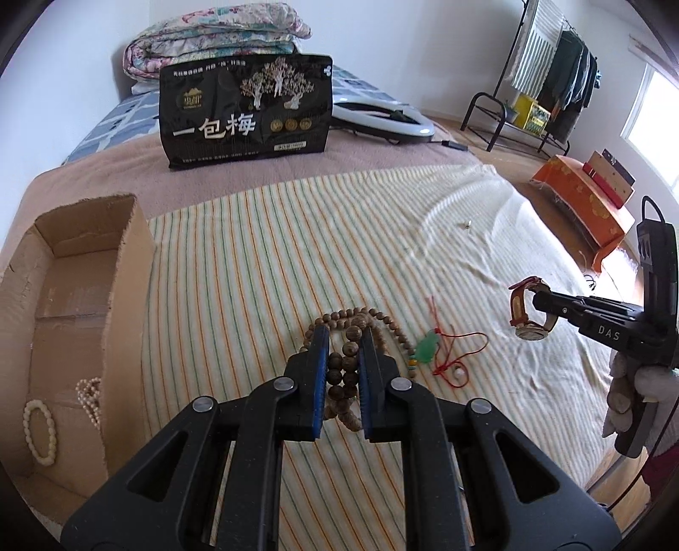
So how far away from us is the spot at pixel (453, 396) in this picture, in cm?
It's 17 centimeters away.
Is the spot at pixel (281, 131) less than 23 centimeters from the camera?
No.
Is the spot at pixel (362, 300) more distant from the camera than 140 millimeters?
Yes.
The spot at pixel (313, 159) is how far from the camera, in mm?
350 millimeters, roughly.
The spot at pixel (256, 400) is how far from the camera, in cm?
I'd say 6 centimeters.
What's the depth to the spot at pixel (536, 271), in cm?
28 centimeters, roughly.
